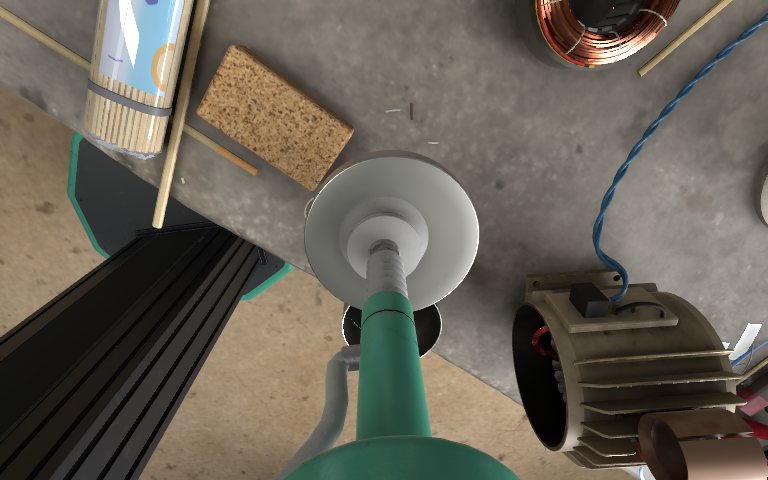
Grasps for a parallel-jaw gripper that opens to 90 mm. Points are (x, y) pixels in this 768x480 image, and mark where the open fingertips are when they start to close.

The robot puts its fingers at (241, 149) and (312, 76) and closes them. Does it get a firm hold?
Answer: Yes

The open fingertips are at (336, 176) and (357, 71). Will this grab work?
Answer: No

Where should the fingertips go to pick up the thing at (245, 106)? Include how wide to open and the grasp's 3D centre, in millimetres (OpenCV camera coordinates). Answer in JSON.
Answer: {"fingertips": [[257, 159], [308, 74]], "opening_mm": 85, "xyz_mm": [-87, -103, 325]}

